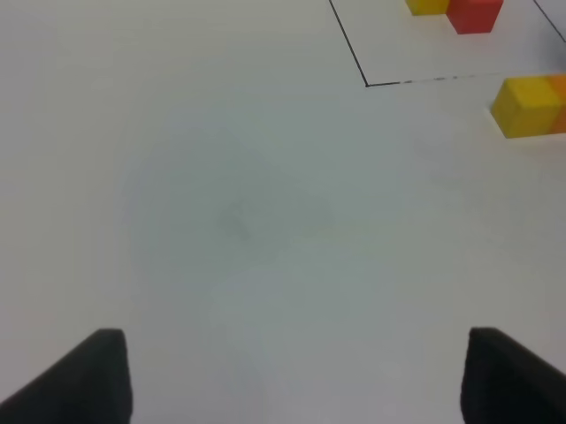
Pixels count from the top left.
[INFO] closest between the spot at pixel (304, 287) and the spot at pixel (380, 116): The spot at pixel (304, 287).
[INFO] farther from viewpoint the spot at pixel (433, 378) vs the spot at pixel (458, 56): The spot at pixel (458, 56).
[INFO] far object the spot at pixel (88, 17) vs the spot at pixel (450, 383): The spot at pixel (88, 17).
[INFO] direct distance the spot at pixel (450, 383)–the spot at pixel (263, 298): 14.1 cm.
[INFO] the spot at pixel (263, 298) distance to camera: 39.6 cm.
